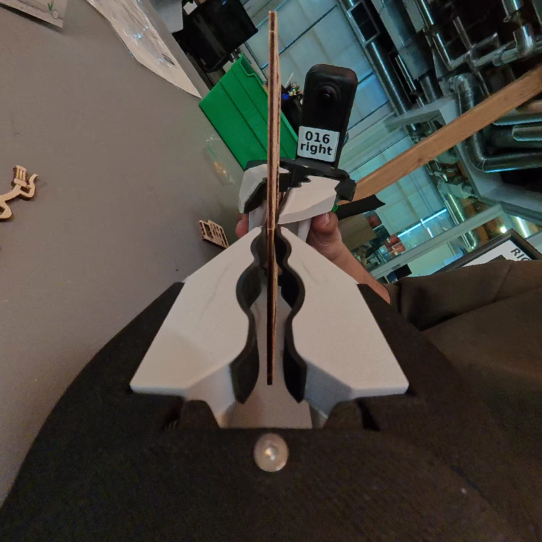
| the point at (199,89) distance from lens | 51.9 cm |
| the point at (487,133) distance from lens | 326.7 cm |
| the point at (340,199) distance from lens | 21.8 cm |
| the point at (233,78) distance from lens | 43.1 cm |
| the point at (221,270) distance from lens | 10.1 cm |
| the point at (87,9) distance from lens | 28.5 cm |
| measured depth of the point at (181,403) | 6.5 cm |
